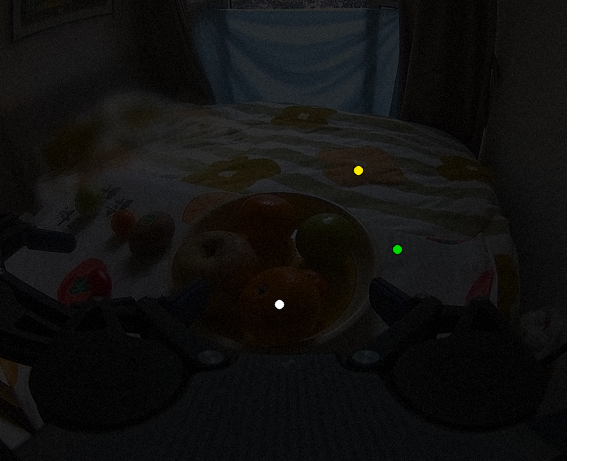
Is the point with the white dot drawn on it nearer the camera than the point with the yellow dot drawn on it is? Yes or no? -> Yes
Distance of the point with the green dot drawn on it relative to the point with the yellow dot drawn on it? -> ~53 centimetres
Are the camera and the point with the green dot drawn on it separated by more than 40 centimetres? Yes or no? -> No
